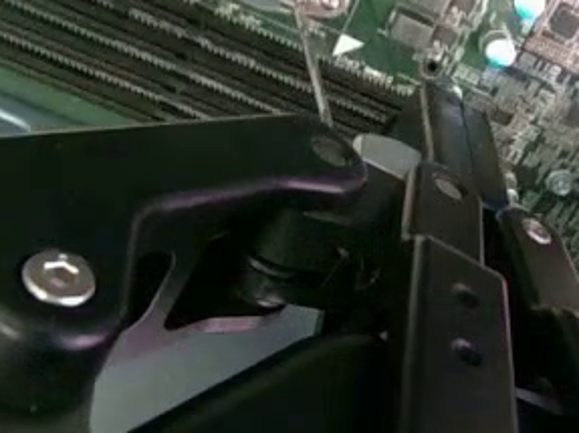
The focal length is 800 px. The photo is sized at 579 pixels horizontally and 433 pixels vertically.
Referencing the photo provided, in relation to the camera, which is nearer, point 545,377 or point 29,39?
point 545,377

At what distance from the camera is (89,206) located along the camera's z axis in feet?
0.283

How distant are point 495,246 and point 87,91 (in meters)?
0.143

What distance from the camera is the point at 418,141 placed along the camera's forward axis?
0.141 metres

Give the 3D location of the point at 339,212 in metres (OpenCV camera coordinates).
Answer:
(0.007, -0.001, 0.112)

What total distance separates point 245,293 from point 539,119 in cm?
13.5

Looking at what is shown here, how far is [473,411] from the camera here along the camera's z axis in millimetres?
76

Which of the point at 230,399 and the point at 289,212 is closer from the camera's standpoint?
the point at 230,399

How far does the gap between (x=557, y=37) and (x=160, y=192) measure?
14.8 centimetres

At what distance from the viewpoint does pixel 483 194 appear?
0.129 meters

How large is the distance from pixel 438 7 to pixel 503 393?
138 mm

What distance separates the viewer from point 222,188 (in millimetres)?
98

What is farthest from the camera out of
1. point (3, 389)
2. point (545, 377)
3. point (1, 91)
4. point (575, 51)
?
point (1, 91)

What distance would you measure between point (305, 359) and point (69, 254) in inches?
1.03

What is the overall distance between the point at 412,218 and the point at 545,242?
0.090 ft

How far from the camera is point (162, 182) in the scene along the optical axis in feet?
0.309

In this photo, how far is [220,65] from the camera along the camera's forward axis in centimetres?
21.8

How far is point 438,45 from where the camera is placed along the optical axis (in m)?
0.209

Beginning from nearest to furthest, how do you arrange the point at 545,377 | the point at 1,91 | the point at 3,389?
the point at 3,389
the point at 545,377
the point at 1,91

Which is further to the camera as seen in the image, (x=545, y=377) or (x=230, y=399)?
(x=545, y=377)

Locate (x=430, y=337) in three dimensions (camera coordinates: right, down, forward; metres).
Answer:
(0.015, 0.013, 0.083)

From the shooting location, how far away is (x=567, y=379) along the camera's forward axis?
9.2 cm

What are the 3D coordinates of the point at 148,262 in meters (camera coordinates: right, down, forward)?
(-0.016, 0.005, 0.098)
